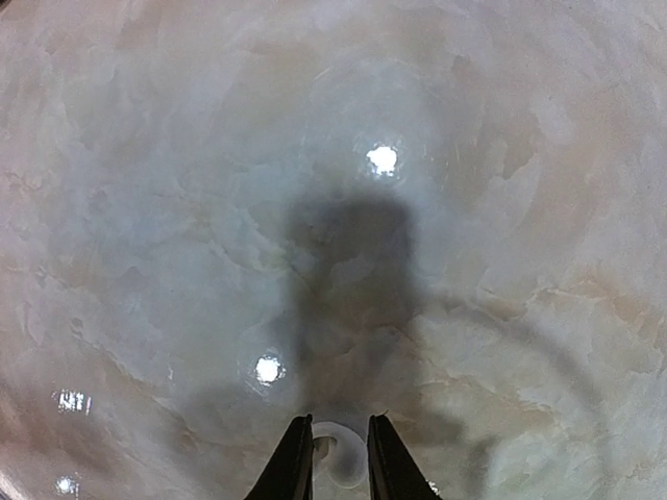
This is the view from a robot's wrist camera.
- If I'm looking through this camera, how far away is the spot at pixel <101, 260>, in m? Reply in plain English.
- In this image, the depth of the spot at pixel <101, 260> is roughly 0.110 m.
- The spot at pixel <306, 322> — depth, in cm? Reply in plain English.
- The range from the camera to the spot at pixel <306, 322> is 10.6 cm.
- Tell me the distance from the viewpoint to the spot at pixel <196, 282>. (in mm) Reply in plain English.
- Along the camera's viewing axis, the spot at pixel <196, 282> is 108 mm out.
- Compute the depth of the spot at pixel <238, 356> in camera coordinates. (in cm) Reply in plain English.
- The camera is separated from the spot at pixel <238, 356> by 10.9 cm.
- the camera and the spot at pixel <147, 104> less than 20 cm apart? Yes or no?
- yes
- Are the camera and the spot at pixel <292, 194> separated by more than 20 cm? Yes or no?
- no
